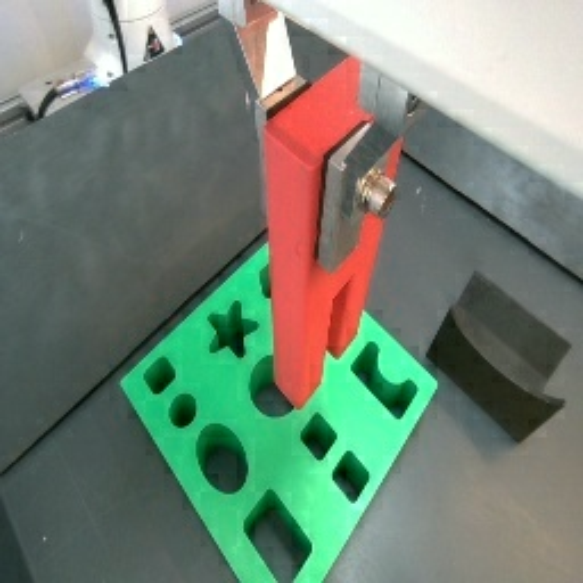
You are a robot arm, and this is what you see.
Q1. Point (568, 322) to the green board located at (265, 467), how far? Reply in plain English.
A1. My estimate is 42.4 cm.

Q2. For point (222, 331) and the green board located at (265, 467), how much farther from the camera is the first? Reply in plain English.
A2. Estimated 9.2 cm.

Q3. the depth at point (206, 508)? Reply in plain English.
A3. It's about 30.6 cm away.

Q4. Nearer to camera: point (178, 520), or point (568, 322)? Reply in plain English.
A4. That's point (178, 520).

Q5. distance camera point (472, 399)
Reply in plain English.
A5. I'd estimate 41.1 cm.

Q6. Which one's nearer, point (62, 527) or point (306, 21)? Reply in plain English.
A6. Point (306, 21) is the nearer one.

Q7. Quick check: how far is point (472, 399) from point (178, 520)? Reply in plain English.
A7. I'd say 33.6 cm.

